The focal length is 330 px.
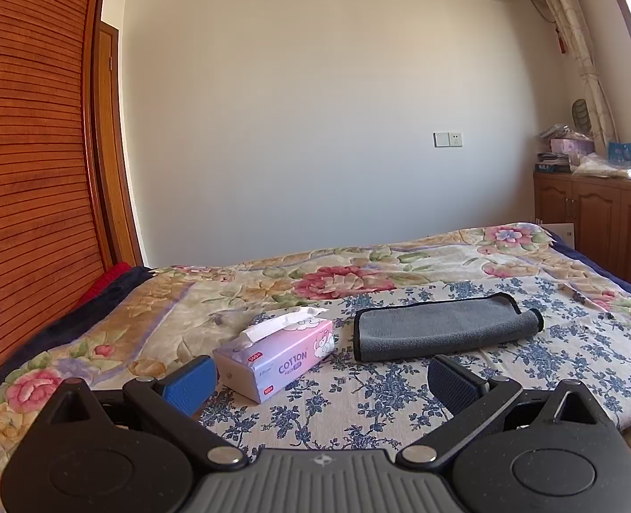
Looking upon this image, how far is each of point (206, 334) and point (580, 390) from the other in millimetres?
645

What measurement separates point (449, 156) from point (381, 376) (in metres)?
1.632

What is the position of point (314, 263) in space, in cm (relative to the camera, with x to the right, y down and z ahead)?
(-0.4, 2.0, 102.0)

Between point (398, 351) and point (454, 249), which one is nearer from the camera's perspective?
point (398, 351)

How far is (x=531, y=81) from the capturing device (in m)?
1.522

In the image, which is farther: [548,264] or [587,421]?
[548,264]

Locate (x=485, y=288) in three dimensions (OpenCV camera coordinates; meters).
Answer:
(0.359, 0.063, 0.628)

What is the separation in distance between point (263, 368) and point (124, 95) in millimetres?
2090

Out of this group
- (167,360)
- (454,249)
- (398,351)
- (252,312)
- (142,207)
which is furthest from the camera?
(142,207)

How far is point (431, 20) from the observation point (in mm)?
1493

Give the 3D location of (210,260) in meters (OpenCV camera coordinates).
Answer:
(-0.628, 0.018, 1.900)

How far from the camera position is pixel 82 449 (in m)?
0.049

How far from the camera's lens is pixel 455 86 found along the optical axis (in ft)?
5.227

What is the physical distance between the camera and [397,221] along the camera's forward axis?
1.797 metres

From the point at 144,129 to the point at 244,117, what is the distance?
0.645m

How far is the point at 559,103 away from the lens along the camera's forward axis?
5.015ft

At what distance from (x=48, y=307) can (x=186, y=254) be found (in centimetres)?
130.7

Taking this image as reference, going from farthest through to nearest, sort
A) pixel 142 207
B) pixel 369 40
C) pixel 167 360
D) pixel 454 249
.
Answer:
pixel 142 207 → pixel 369 40 → pixel 454 249 → pixel 167 360

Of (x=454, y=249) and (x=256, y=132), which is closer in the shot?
(x=454, y=249)

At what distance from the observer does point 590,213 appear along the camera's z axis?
3.883ft

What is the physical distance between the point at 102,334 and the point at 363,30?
1.885m

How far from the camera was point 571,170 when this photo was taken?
1.308 meters

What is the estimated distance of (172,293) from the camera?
0.822 meters
